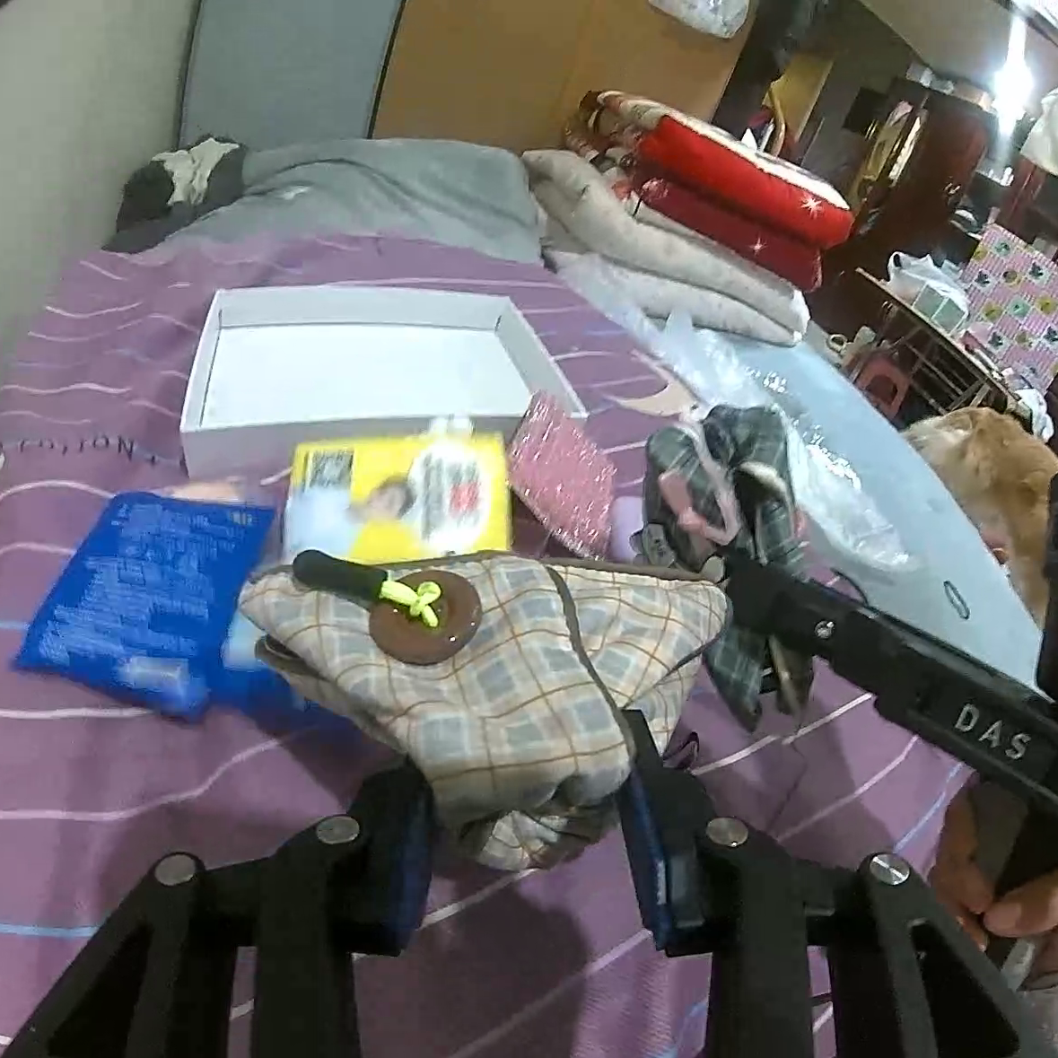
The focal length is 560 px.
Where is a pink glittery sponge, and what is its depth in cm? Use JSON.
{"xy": [561, 476], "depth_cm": 30.8}
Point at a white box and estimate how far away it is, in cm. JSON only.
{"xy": [292, 363], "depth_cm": 37.7}
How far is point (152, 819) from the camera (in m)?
0.157
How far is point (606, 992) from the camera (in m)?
0.152
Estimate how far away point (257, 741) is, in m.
0.191
